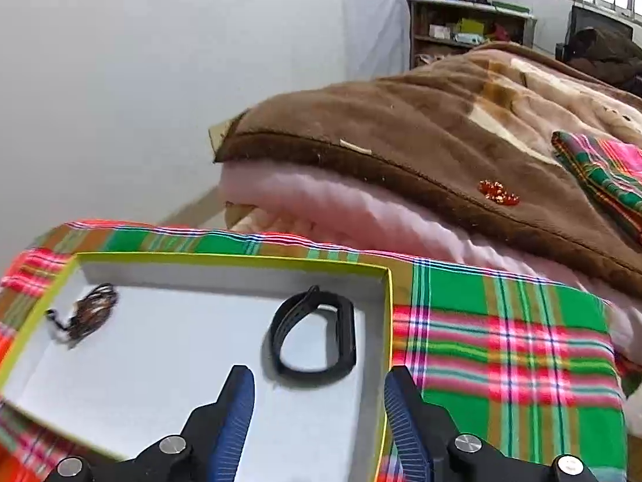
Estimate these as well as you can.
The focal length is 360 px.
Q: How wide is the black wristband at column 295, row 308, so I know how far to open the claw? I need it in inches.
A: Approximately 2.1 inches.
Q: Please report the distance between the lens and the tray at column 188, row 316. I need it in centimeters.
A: 25.5 centimeters from the camera.
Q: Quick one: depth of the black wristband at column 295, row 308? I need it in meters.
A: Close to 0.231 meters.
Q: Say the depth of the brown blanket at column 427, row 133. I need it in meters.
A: Roughly 0.426 meters from the viewpoint.
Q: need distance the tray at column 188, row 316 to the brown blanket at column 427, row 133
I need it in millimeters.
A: Roughly 371 millimeters.
